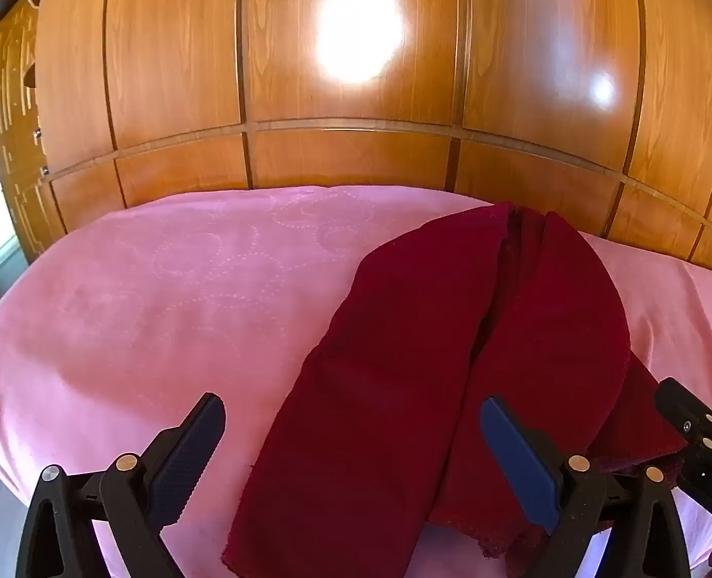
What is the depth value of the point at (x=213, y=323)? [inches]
About 10.6 inches.
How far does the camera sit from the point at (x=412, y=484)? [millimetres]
About 146 millimetres.
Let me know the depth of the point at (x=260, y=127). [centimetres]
About 52.4 centimetres.
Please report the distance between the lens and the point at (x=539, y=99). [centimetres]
About 42.9 centimetres.
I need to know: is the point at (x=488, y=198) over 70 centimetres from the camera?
Nope.
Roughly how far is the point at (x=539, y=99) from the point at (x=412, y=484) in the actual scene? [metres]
About 0.621 metres.
